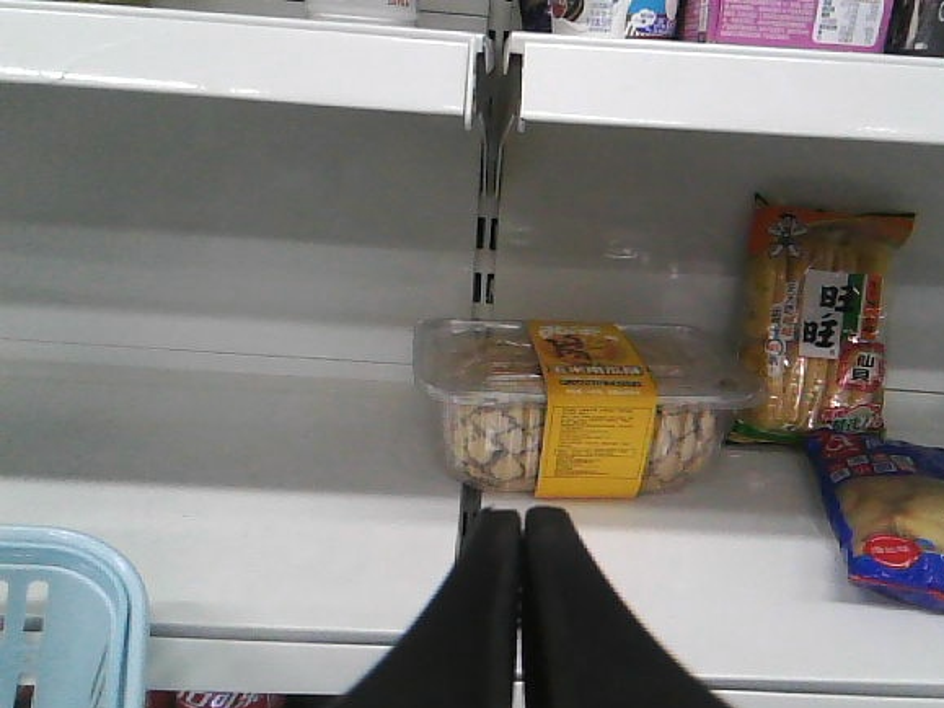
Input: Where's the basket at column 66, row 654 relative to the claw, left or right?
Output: Going by the photo, left.
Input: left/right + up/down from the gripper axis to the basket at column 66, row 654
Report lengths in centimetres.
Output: It's 21.2 cm left and 19.2 cm down in the gripper's frame.
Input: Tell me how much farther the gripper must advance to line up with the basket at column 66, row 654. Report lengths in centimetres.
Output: The basket at column 66, row 654: 20.5 cm.
